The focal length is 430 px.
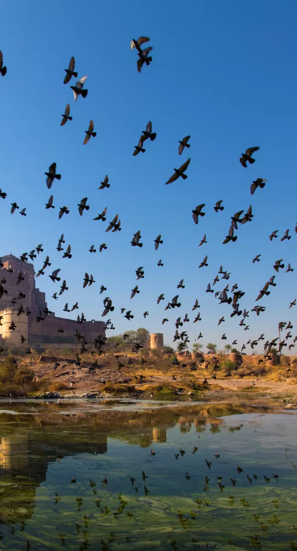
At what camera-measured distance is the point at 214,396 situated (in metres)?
38.1

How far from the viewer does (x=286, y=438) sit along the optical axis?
1703 centimetres

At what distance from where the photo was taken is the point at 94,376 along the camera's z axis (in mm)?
47344

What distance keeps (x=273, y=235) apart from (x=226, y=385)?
31288 millimetres

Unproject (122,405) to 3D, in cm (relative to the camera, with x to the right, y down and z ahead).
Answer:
(-181, 923, 3072)

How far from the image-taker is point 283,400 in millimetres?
33562

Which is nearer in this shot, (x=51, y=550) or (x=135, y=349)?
(x=51, y=550)

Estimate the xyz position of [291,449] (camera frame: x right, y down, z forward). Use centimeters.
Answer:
(507, 614, 1531)

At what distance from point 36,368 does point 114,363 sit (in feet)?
32.1

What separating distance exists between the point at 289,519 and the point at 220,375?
45.6 metres

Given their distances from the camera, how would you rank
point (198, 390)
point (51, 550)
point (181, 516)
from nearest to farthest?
point (51, 550), point (181, 516), point (198, 390)

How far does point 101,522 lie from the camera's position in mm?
8508

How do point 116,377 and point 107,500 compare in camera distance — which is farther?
point 116,377

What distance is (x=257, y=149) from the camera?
11617 mm

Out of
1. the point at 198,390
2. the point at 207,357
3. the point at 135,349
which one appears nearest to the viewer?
the point at 135,349

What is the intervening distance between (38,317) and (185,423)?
30.9 feet

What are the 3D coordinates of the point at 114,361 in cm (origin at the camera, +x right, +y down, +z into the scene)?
(-455, 1132, 5728)

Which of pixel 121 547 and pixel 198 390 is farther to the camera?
pixel 198 390

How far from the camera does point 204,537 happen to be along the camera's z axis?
785 cm

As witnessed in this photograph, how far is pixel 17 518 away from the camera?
8672 mm

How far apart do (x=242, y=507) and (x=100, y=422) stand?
13.5 meters

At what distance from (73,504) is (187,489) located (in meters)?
2.90

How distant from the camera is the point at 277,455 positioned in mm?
14391
